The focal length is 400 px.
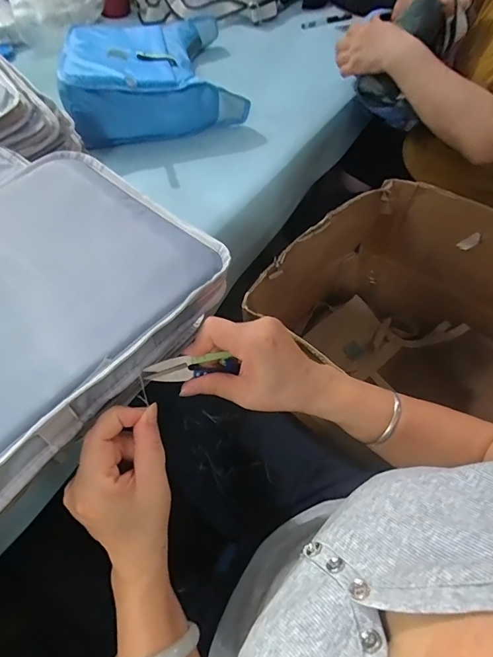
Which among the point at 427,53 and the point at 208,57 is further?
the point at 208,57

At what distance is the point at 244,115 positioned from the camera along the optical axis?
27.63 inches

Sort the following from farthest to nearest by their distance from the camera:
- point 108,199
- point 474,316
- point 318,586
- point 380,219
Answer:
1. point 474,316
2. point 380,219
3. point 108,199
4. point 318,586

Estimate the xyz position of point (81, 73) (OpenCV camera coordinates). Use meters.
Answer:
(-0.250, -0.387, 0.603)

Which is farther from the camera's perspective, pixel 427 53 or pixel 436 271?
pixel 436 271

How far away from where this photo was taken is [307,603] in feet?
0.769

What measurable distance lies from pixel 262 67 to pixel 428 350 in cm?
69.4

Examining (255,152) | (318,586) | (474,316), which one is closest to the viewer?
(318,586)

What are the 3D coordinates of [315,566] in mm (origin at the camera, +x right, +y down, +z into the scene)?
(45, 155, 259)

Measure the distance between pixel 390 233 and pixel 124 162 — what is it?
517 mm

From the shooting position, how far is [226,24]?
885mm

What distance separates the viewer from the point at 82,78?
1.977 feet

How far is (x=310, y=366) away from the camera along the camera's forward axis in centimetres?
35.2

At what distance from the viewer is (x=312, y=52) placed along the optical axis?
80.7 centimetres

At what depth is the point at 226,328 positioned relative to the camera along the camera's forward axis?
0.321 metres

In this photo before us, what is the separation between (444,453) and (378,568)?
154 mm

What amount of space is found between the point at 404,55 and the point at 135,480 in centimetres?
65.9

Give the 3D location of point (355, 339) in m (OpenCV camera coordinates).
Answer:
(0.257, 0.026, 0.933)

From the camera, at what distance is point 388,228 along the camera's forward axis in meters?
0.780

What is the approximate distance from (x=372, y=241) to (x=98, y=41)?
63.0 centimetres

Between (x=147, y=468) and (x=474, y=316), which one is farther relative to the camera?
(x=474, y=316)

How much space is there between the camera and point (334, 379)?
360mm

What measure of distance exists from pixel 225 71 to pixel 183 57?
0.502 feet
